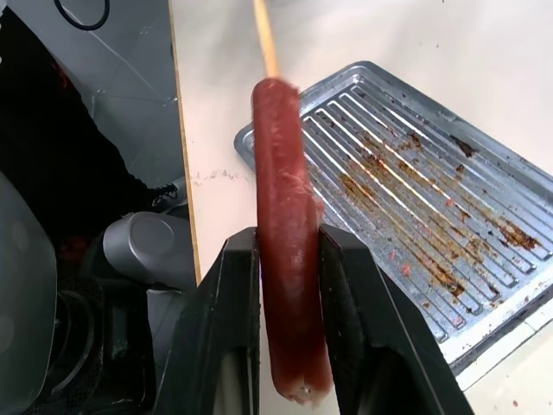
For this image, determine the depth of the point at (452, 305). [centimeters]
19.2 cm
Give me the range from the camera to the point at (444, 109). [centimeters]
24.9 cm
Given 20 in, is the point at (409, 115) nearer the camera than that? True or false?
true
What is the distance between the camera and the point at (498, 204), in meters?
0.211 m
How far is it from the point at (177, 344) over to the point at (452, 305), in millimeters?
182 mm
